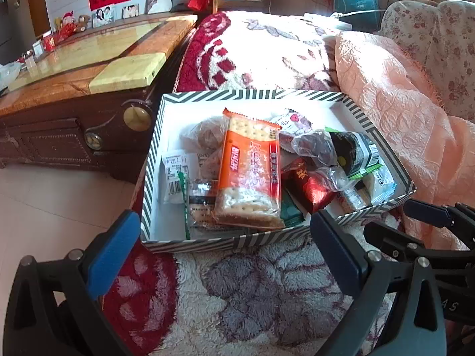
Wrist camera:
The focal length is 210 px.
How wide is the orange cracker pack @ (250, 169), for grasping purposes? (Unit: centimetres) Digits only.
5.5

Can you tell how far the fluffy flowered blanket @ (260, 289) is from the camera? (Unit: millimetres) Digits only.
148

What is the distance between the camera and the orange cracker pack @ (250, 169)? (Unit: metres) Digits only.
0.177

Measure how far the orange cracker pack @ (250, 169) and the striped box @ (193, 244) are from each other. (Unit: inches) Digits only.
3.1

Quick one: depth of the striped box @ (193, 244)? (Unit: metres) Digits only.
0.150

